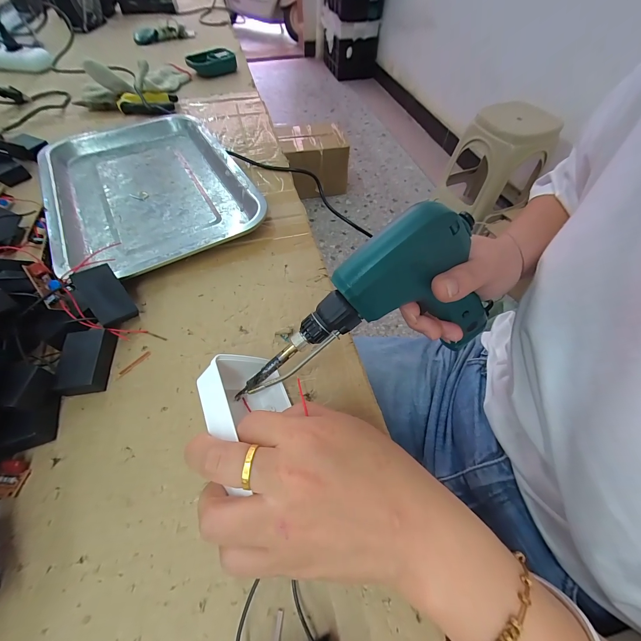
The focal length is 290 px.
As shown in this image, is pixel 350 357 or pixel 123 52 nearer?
pixel 350 357

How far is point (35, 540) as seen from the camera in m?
0.17

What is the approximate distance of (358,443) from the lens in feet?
0.49

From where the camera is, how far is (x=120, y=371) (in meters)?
0.23

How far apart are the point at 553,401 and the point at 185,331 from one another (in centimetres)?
28.5

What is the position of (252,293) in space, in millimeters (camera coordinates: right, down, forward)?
(-65, -26, 274)

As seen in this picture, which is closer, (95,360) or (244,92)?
(95,360)

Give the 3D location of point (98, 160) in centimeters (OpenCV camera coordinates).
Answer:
(-31.0, -22.3, 40.1)

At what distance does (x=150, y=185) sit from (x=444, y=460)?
0.48 m

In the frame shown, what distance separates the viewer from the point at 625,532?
0.15 metres

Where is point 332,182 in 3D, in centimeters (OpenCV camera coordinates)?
(7.1, -81.6, 169.2)

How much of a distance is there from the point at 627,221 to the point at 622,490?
0.15m

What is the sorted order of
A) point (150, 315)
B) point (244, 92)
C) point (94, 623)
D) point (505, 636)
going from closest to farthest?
point (505, 636) < point (94, 623) < point (150, 315) < point (244, 92)

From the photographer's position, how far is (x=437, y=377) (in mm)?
382

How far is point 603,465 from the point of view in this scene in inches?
6.19

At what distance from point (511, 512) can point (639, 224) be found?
0.24m

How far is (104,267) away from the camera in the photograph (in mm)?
243

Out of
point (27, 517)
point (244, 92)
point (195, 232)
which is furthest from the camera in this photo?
point (244, 92)

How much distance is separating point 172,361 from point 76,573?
0.439ft

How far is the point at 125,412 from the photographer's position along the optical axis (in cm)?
21.3

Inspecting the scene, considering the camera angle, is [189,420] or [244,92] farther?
[244,92]

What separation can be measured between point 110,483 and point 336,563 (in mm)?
157

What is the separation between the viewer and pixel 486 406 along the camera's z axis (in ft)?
0.96
